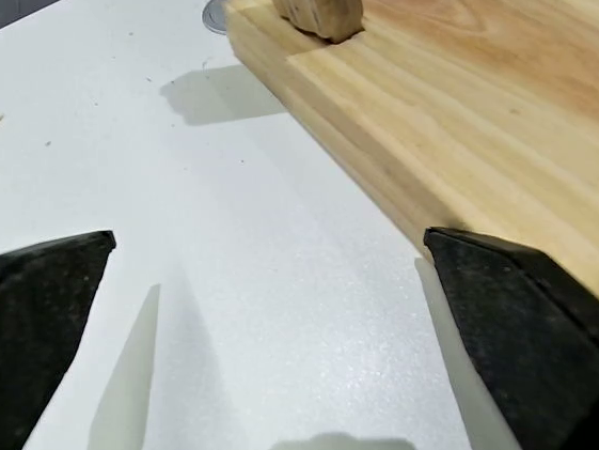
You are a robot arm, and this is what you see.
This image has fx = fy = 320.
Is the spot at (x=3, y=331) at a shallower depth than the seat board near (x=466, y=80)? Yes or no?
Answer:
yes
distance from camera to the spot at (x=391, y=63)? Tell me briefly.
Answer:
14.6 cm, roughly.
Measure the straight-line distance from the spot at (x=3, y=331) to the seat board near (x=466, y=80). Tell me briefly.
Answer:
About 16.4 cm.
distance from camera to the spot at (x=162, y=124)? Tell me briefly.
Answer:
It's about 18.8 cm away.
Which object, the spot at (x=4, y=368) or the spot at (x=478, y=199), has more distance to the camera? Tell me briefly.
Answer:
The spot at (x=478, y=199) is the farther one.
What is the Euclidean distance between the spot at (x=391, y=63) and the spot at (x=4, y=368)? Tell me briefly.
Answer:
About 16.3 cm apart.
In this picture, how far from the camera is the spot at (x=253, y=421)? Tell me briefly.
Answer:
Approximately 9.7 cm.
